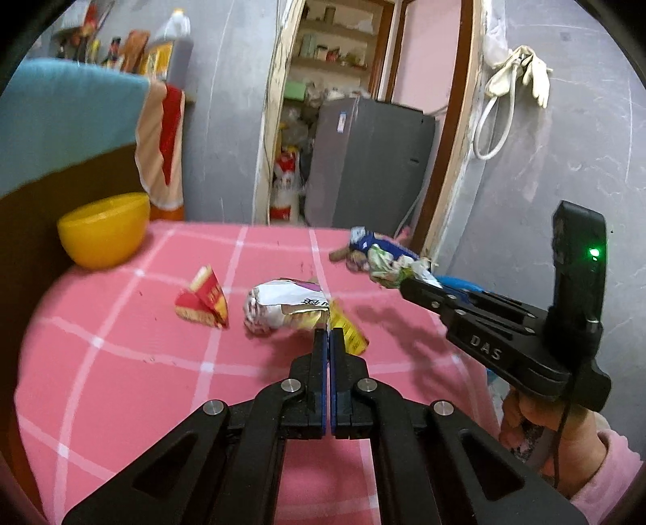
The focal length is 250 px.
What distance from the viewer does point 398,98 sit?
1.397 metres

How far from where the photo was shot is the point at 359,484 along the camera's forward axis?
107 mm

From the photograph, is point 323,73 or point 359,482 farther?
point 323,73

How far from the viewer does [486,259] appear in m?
0.827

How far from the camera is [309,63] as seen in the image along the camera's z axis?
1.404 m

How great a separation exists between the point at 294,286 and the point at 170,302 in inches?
5.79

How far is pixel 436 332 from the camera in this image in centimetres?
22.2

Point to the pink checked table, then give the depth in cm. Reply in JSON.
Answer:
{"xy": [120, 363], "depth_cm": 13.0}

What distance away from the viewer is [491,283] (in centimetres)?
79.7

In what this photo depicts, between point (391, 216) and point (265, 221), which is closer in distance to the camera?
point (265, 221)

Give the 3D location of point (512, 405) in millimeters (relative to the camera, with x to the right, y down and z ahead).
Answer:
(133, 94, 118)

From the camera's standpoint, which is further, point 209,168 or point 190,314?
point 209,168

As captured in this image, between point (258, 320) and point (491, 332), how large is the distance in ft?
0.511

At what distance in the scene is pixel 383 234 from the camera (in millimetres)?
1339

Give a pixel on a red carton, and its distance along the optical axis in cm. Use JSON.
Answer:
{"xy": [203, 303], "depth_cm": 18.4}

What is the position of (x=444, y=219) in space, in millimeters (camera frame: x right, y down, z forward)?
(491, -219, 916)

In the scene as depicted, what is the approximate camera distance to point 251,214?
0.737 meters

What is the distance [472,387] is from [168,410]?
9.34 inches

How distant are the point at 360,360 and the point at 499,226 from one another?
0.946 metres
